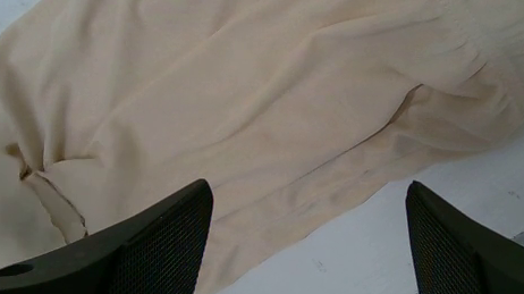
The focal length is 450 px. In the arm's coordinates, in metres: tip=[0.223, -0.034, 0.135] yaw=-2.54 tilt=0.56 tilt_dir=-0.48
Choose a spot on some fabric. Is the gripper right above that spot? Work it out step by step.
Fabric: at (301, 32)
Going straight down, the gripper lands at: (371, 95)
Gap right in the picture: about -0.045 m
Gap up in the picture: about 0.031 m
Picture right, in the arm's axes = (cos(yaw), sin(yaw)) = (cos(-2.54), sin(-2.54)) = (-0.824, -0.566)
Picture up, in the arm's axes = (-sin(yaw), cos(yaw)) = (0.566, -0.824)
Move = gap right * picture right + gap up * picture up = -0.045 * (-0.824, -0.566) + 0.031 * (0.566, -0.824) = (0.055, 0.000) m
Target = tip + move = (0.223, -0.034) + (0.055, 0.000) = (0.278, -0.034) m
Distance to move = sqrt(0.055^2 + 0.000^2) = 0.055 m
Lined up (within 0.02 m)? 0.055 >= 0.02, so no
